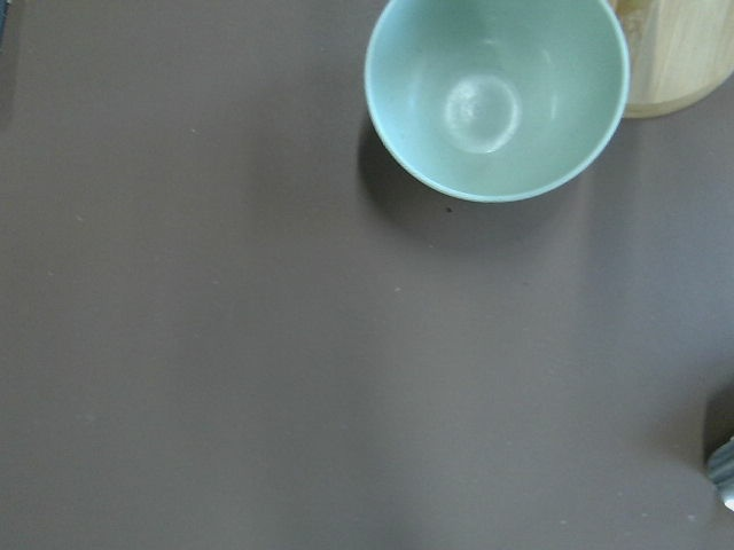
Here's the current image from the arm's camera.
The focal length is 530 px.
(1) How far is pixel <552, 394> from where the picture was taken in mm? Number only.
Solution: 317
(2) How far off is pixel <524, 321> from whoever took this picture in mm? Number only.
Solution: 320
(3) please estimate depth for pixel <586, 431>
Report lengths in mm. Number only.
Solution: 315
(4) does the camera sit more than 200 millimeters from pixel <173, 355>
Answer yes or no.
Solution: Yes.
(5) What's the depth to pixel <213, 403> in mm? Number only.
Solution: 327
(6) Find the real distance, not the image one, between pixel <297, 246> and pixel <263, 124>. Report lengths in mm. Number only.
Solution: 80
